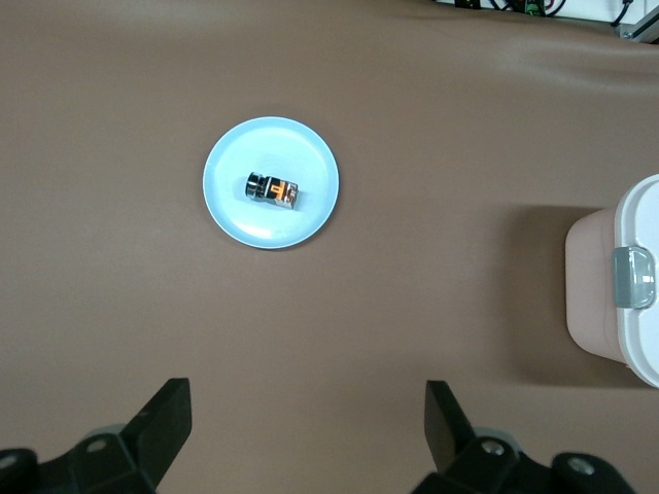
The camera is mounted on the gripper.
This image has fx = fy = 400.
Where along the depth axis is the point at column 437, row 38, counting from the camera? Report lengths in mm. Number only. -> 604
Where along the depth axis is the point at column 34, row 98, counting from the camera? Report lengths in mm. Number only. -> 562
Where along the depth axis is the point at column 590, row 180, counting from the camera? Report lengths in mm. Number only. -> 593
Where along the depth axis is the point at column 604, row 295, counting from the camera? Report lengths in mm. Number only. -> 468
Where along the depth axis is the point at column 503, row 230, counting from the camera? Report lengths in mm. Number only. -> 577
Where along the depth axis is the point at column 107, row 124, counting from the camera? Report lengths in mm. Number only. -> 564
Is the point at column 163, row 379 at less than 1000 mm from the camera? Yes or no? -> yes
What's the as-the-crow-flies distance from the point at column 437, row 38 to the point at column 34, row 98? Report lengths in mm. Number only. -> 593
